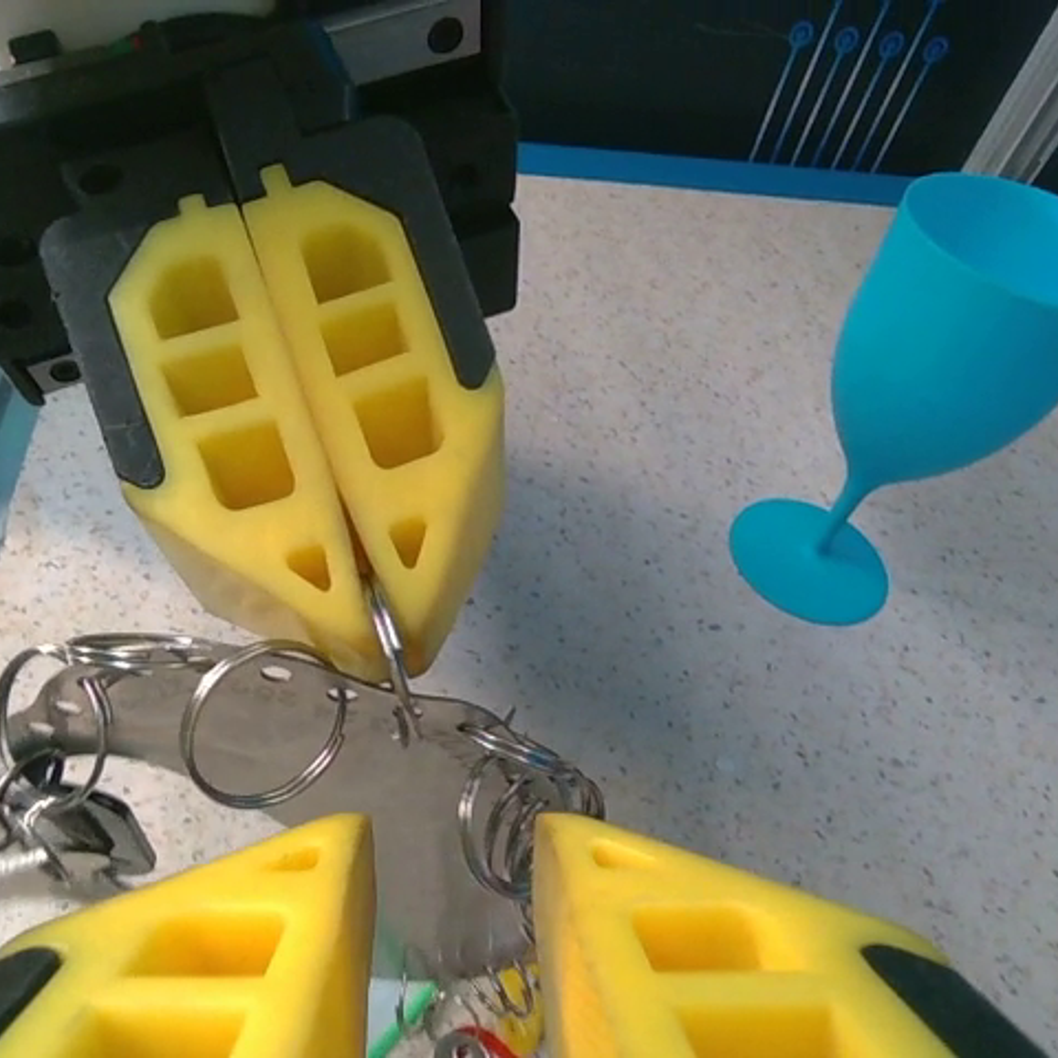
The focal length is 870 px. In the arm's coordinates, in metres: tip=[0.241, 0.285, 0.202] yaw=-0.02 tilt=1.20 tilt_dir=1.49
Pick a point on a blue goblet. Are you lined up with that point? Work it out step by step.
Blue goblet: pixel (999, 287)
Going straight down, the gripper lands: below the image
Offset right in the image ≈ 0.167 m
Offset up in the image ≈ 0.186 m
Image right, in the arm's axes = (cos(yaw), sin(yaw)) = (cos(-0.02), sin(-0.02)) = (1.000, -0.020)
Image up, in the arm's axes = (-sin(yaw), cos(yaw)) = (0.020, 1.000)
Move = offset right × image right + offset up × image up = 0.167 × (1.000, -0.020) + 0.186 × (0.020, 1.000) = (0.171, 0.183) m
Goal = tip + move = (0.241, 0.285) + (0.171, 0.183) = (0.412, 0.468) m
Distance to move = √(0.171² + 0.183²) = 0.250 m
Lined up (within 0.02 m)? 0.250 ≥ 0.02, so no
